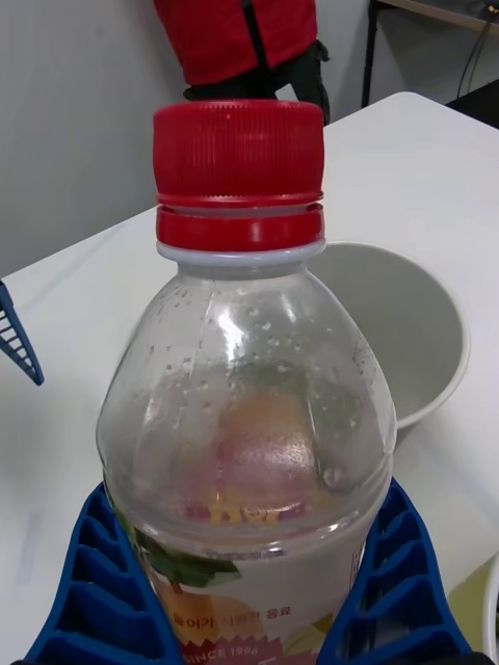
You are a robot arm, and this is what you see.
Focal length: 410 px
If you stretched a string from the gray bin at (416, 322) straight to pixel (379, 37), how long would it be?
76.4 in
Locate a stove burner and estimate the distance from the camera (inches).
I can't see the stove burner here.
